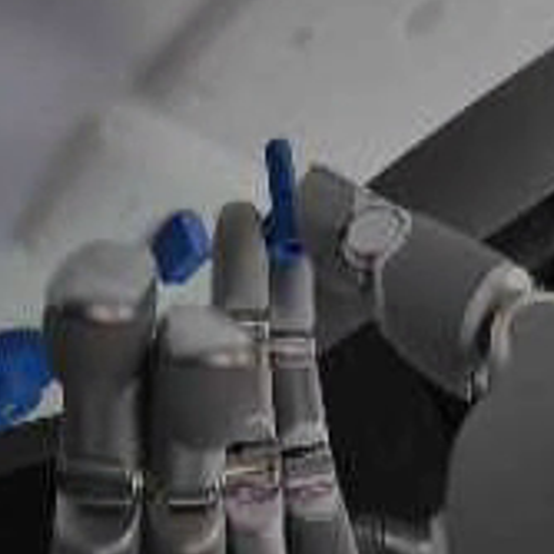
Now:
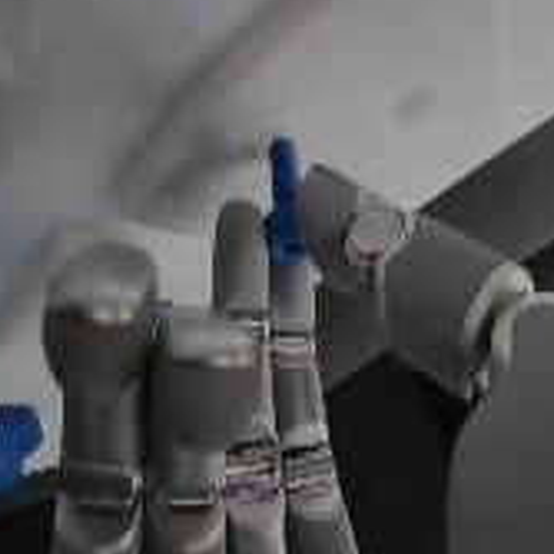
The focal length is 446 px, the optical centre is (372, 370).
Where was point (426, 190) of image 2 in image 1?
[432, 121]
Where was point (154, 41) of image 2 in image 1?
out of view
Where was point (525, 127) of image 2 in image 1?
[526, 58]
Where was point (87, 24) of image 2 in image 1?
out of view
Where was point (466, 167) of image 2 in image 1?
[470, 95]
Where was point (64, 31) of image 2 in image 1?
out of view
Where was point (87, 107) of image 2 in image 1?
out of view
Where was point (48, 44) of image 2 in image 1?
out of view
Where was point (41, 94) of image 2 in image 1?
out of view
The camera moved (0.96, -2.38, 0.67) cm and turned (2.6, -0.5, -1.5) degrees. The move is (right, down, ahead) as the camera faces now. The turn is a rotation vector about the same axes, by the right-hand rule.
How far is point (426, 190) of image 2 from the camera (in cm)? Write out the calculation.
Match in image 1: (432, 121)
Lens distortion: too large to triangulate
Estimated depth ≈ 22.5 cm
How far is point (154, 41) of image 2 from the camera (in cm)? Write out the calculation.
Match in image 1: out of view, so can't triangulate
Estimated depth ≈ 7.8 cm
